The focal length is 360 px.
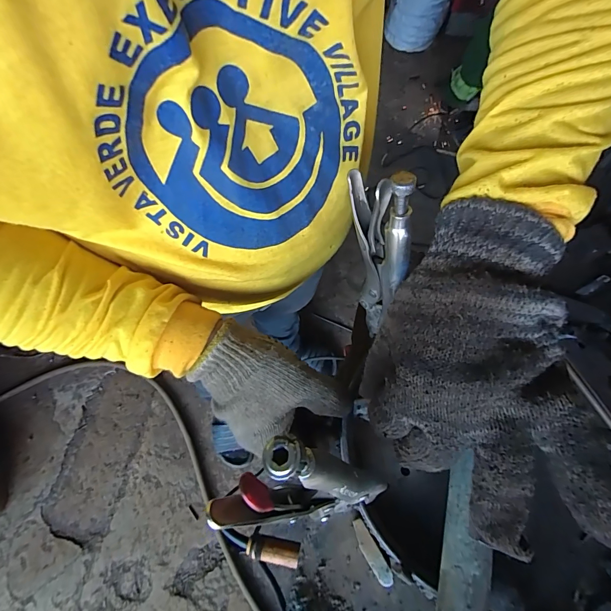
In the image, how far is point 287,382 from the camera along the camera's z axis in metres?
0.27

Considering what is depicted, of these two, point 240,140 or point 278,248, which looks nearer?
point 240,140

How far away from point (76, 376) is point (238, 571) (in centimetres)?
75.8

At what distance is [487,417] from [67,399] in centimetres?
127.5

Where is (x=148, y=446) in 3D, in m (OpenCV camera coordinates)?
(-0.467, 0.421, 1.077)

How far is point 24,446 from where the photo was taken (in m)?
1.05

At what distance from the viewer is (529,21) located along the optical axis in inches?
8.35

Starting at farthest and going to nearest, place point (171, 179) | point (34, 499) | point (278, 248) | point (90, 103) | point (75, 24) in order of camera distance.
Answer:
1. point (34, 499)
2. point (278, 248)
3. point (171, 179)
4. point (90, 103)
5. point (75, 24)

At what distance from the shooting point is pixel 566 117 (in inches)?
7.86

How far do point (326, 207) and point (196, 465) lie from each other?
100.5cm

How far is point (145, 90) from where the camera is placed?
0.18m

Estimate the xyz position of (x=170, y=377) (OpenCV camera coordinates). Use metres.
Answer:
(-0.439, 0.233, 1.169)

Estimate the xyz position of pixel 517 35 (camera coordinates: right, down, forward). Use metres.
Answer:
(0.129, -0.164, 0.219)

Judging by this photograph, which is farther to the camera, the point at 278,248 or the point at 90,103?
the point at 278,248

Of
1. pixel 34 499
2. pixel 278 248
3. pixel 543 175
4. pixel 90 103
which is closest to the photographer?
pixel 90 103

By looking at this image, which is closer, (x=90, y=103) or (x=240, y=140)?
(x=90, y=103)

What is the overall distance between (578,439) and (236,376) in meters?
0.21

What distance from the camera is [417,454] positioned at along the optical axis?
216 millimetres

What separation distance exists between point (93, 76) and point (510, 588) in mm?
418

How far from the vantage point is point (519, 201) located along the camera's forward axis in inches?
7.77

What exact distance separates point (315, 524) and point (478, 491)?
141 millimetres

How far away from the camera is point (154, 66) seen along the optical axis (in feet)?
0.55

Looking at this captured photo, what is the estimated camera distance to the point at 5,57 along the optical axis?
5.20 inches
